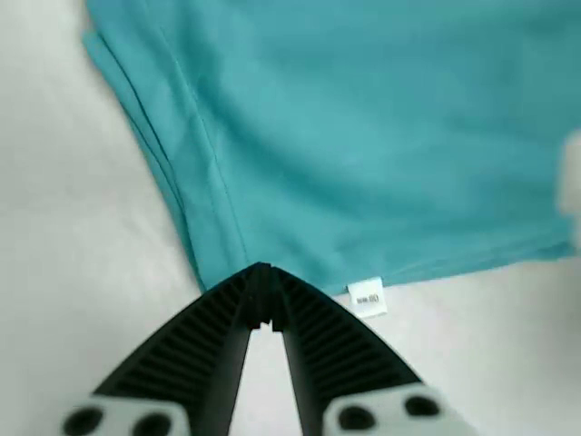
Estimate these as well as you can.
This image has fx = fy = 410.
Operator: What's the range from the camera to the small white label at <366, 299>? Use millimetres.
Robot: 181mm
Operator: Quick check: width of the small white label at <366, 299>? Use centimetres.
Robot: 1.5cm
